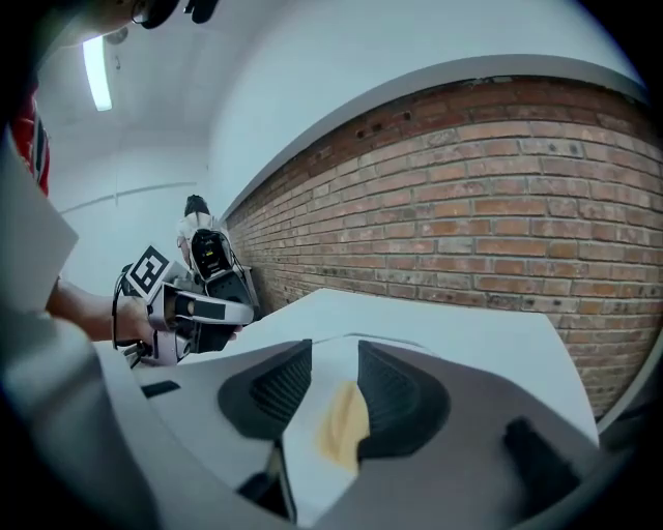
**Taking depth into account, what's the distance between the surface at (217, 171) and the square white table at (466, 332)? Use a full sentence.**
Measured in 3D, the distance from the surface at (217, 171) to the square white table at (466, 332) is 101.1 inches.

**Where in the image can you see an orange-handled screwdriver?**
I don't see the orange-handled screwdriver anywhere in the frame.

